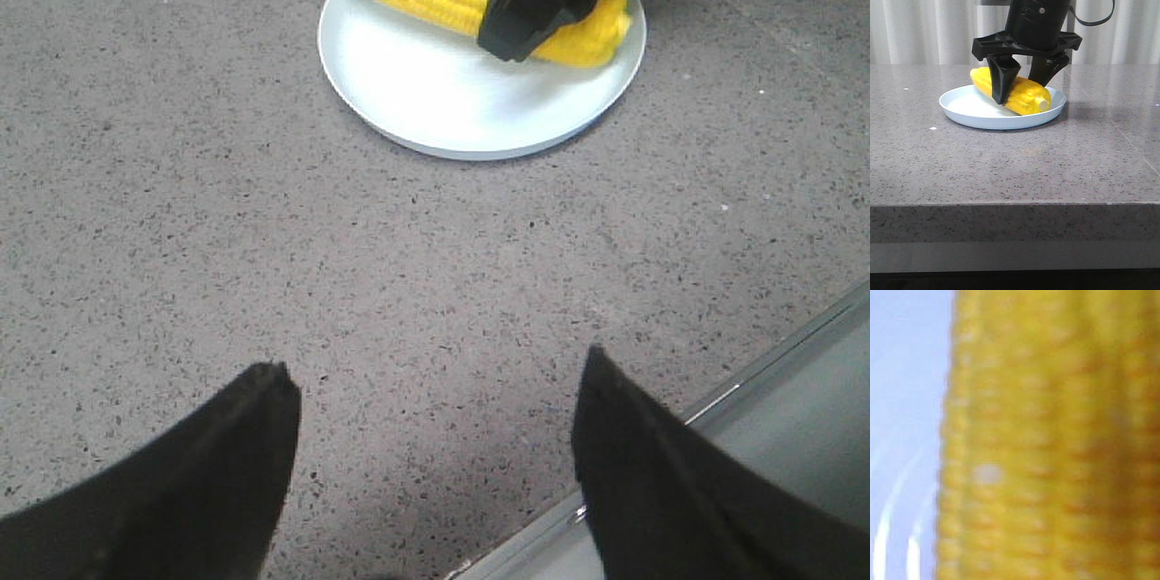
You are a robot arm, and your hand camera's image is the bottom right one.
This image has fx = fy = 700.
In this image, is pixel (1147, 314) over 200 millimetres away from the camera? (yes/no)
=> no
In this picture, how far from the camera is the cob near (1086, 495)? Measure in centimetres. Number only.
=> 9.0
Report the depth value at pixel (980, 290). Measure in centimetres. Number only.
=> 10.1
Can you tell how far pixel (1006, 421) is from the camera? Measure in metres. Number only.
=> 0.094
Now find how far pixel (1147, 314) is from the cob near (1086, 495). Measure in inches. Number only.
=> 1.1
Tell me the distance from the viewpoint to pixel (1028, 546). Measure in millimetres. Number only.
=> 90
